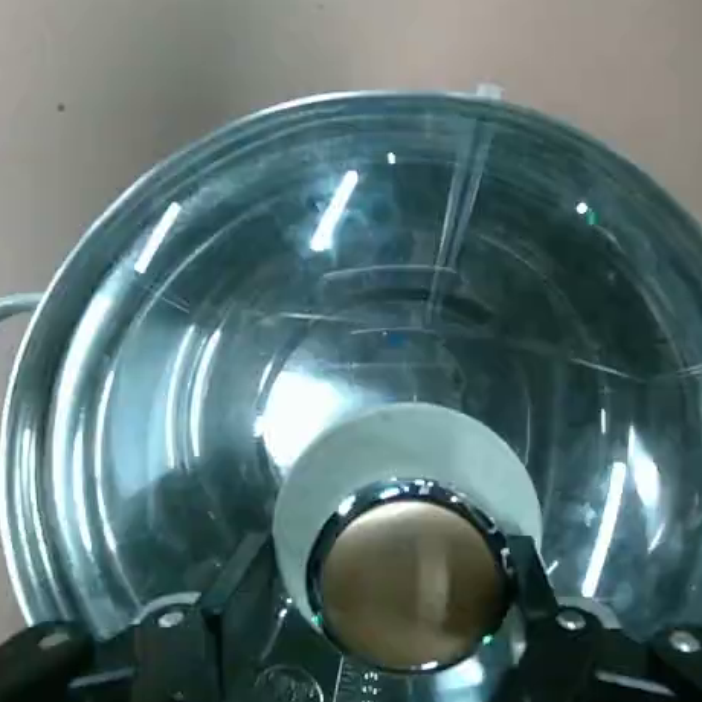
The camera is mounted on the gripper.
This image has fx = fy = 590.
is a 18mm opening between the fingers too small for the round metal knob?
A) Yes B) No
A

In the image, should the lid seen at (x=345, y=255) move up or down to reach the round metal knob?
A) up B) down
B

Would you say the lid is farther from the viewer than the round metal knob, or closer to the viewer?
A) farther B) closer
A

